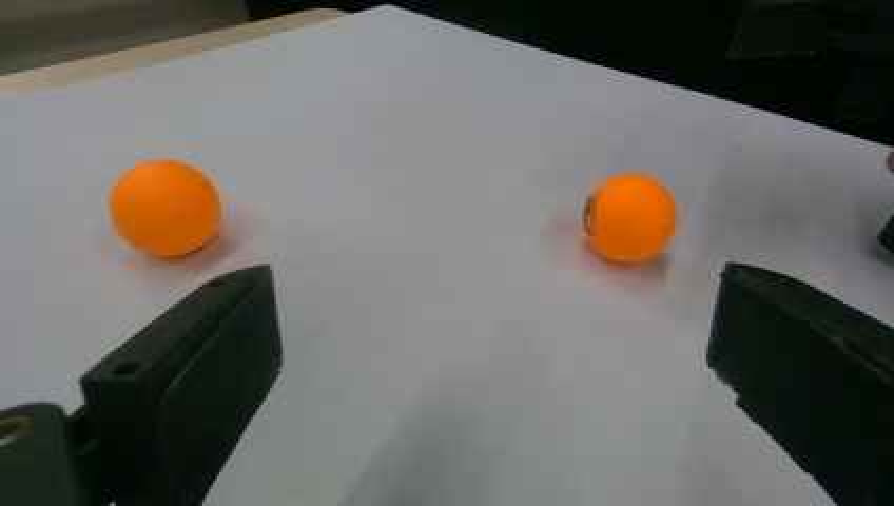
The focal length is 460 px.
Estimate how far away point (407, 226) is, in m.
0.221
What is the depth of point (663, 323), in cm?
18.9
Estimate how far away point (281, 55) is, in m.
0.370
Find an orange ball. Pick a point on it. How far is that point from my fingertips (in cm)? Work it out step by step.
Where the fingertips would meet: pixel (488, 279), depth: about 11.2 cm
Orange ball: pixel (163, 199), depth: about 17.4 cm
Ahead = object depth - fingertip depth = 17.4 - 11.2 = 6.2 cm
Right of the fingertips: about -11.9 cm
Down from the fingertips: about -2.7 cm
Straight-line distance = sqrt(ahead^2 + right^2 + down^2) = sqrt(6.2^2 + (-11.9)^2 + (-2.7)^2) = 13.7 cm
